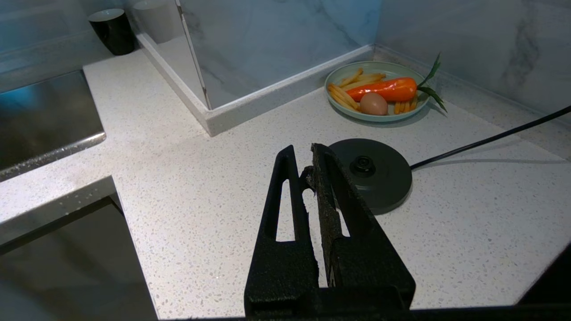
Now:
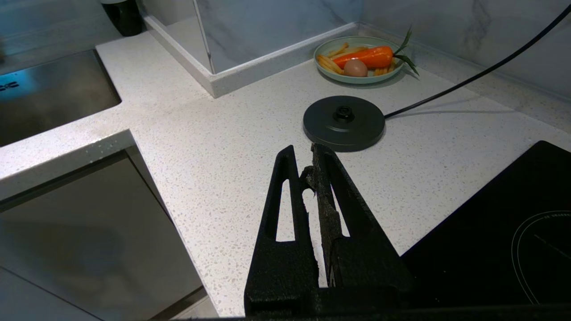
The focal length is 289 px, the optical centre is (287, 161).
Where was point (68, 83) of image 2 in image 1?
[53, 107]
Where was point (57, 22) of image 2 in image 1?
[41, 40]
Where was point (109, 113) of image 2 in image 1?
[90, 154]
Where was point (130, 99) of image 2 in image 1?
[115, 136]
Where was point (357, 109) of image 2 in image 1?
[378, 158]
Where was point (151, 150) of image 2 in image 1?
[135, 207]
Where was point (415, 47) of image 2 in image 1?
[441, 77]
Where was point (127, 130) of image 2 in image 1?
[109, 177]
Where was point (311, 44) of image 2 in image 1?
[321, 72]
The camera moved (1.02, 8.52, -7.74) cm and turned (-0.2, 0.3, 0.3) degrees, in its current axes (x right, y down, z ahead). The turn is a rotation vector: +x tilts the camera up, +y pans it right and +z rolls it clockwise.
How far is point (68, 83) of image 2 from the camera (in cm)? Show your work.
In image 1: (53, 107)
Lens distortion: small
Corrected for the turn = (53, 107) rotated by (0.2, -0.3, -0.3) degrees = (50, 107)
Disparity in y = 107 - 83 = 24 px
Pixels from centre = 107 - 161 = -54 px
Depth = (focal length × move down - pixels from centre × move ahead) / disparity = (289 × 8.52 - (-54) × (-7.74)) / 24 = (2462.28 - 417.96) / 24 = 2044.32 / 24 = 85.2 cm
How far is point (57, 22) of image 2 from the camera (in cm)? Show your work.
In image 1: (41, 40)
Lens distortion: small
Corrected for the turn = (41, 40) rotated by (0.2, -0.3, -0.3) degrees = (37, 40)
Disparity in x = 37 - 57 = -20 px
Pixels from centre = 37 - 287 = -250 px
Depth = (focal length × move right - pixels from centre × move ahead) / disparity = (289 × 1.02 - (-250) × (-7.74)) / (-20) = (294.78 - 1935) / (-20) = -1640.22 / (-20) = 82.0 cm
